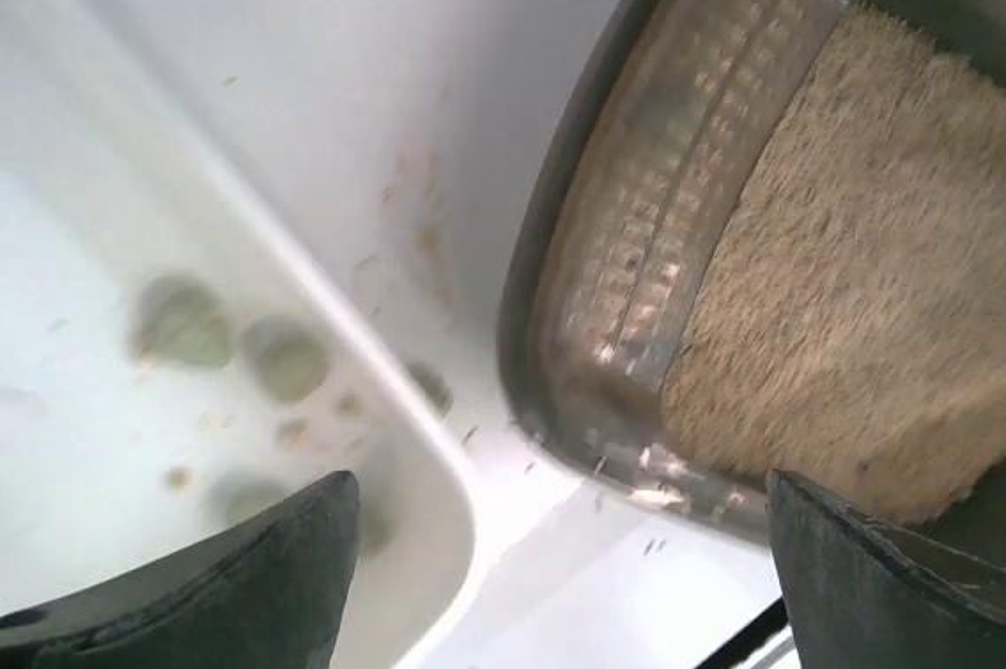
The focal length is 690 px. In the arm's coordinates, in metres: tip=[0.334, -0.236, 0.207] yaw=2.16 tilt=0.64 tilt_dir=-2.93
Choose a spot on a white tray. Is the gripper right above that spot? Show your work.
White tray: pixel (119, 197)
Where the gripper would land: (456, 331)
Gap right in the image ≈ -0.131 m
Gap up in the image ≈ 0.063 m
Image right, in the arm's axes = (cos(yaw), sin(yaw)) = (cos(2.16), sin(2.16)) = (-0.556, 0.831)
Image up, in the arm's axes = (-sin(yaw), cos(yaw)) = (-0.831, -0.556)
Move = gap right * image right + gap up * image up = -0.131 * (-0.556, 0.831) + 0.063 * (-0.831, -0.556) = (0.020, -0.144) m
Goal = tip + move = (0.334, -0.236) + (0.020, -0.144) = (0.354, -0.380) m
Length of the move = sqrt(0.020^2 + (-0.144)^2) = 0.145 m
Lined up (within 0.02 m)? 0.145 >= 0.02, so no
